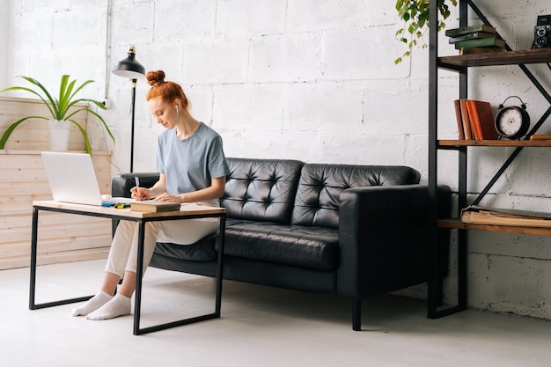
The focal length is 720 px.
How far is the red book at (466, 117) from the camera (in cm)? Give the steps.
Endpoints: (463, 99), (468, 140)
True size ≈ 20.7 cm
Apparent size = √((468 - 463)² + (140 - 99)²) = 41 px
Distance = focal length × true size / apparent size = 720 × 20.7 / 41 = 363.5 cm
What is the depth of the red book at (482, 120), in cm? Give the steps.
Endpoints: (477, 100), (487, 140)
True size ≈ 20.6 cm
Apparent size = √((487 - 477)² + (140 - 100)²) = 41 px
Distance = focal length × true size / apparent size = 720 × 20.6 / 41 = 361.8 cm
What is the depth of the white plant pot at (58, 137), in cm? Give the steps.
Endpoints: (59, 120), (59, 151)
True size ≈ 23.9 cm
Apparent size = 151 - 120 = 31 px
Distance = focal length × true size / apparent size = 720 × 23.9 / 31 = 555.1 cm
